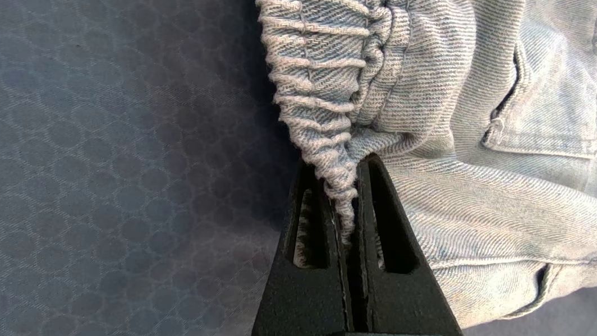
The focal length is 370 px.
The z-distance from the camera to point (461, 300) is 148 mm.
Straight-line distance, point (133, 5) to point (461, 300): 157 mm.
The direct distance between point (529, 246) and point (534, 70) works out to 83 mm.
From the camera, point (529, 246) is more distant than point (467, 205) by 23 mm.
